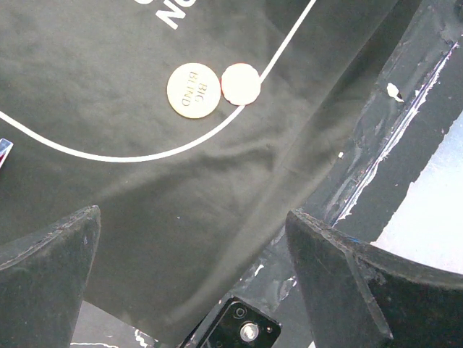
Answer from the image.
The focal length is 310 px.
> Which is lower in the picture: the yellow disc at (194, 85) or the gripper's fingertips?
the gripper's fingertips
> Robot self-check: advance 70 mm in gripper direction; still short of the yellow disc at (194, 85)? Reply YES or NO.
YES
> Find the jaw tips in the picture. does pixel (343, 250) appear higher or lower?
lower
